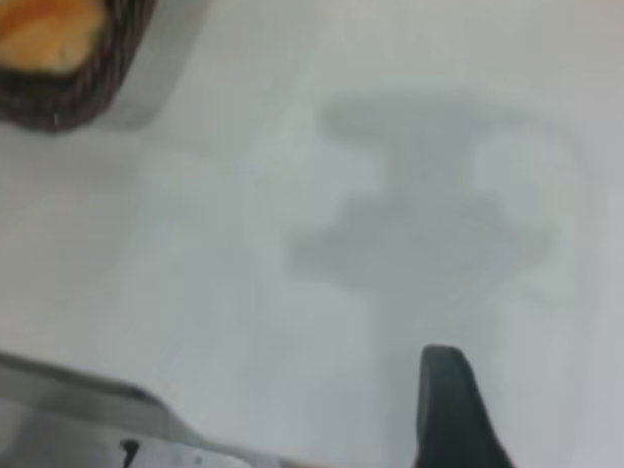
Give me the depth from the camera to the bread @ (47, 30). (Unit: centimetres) 27.2
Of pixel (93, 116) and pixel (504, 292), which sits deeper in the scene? pixel (504, 292)
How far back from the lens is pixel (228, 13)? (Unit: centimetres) 36.1
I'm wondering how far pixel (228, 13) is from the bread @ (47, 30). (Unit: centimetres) 11.9
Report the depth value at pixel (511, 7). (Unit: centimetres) 36.3
